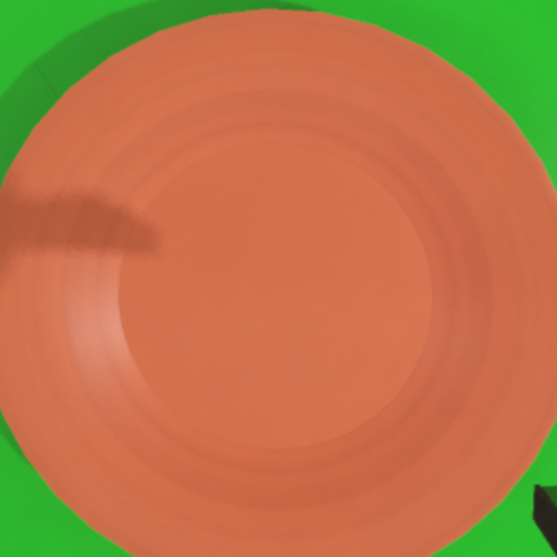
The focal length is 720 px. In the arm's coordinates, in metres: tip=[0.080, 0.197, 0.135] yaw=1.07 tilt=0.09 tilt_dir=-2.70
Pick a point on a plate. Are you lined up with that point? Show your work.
Plate: at (279, 301)
Going straight down, the gripper lands at: (271, 319)
Error right in the picture ≈ 0.002 m
Error up in the picture ≈ 0.006 m
Picture right, in the arm's axes = (cos(yaw), sin(yaw)) = (cos(1.07), sin(1.07)) = (0.480, 0.877)
Picture up, in the arm's axes = (-sin(yaw), cos(yaw)) = (-0.877, 0.480)
Move = error right · picture right + error up · picture up = 0.002 · (0.480, 0.877) + 0.006 · (-0.877, 0.480) = (-0.004, 0.005) m
New position = tip + move = (0.080, 0.197) + (-0.004, 0.005) = (0.076, 0.202) m
Length of the move = √((-0.004)² + 0.005²) = 0.006 m
Lined up (within 0.02 m)? 0.006 < 0.02, so yes
